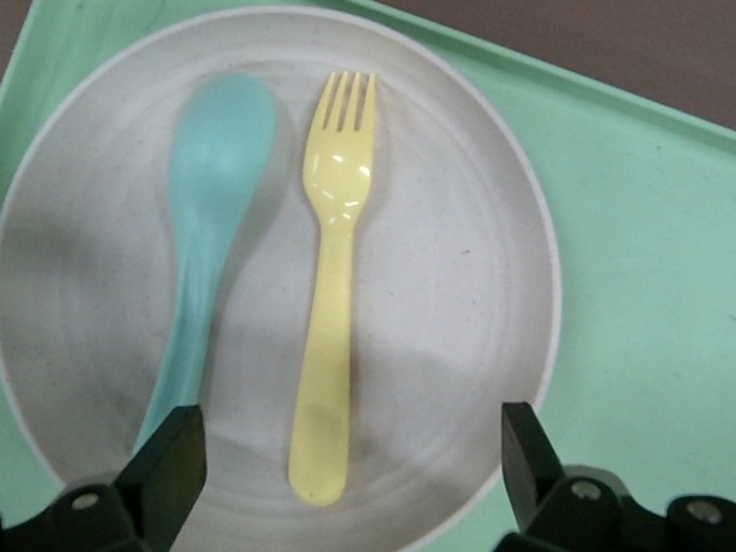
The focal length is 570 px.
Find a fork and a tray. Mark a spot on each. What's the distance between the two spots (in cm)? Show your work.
Fork: pixel (339, 147), depth: about 20.6 cm
Tray: pixel (708, 240), depth: about 21.2 cm
Difference in the image plane: about 14.2 cm
Depth difference = 21.2 - 20.6 = 0.6 cm
Straight-line distance = sqrt(difference in the image plane^2 + depth difference^2) = sqrt(14.2^2 + 0.6^2) = 14.2 cm
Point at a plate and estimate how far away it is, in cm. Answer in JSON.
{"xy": [457, 270], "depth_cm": 21.1}
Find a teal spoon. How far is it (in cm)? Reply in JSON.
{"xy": [225, 136], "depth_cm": 20.0}
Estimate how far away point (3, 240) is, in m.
0.196
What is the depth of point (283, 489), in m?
0.209
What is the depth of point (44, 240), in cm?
20.4
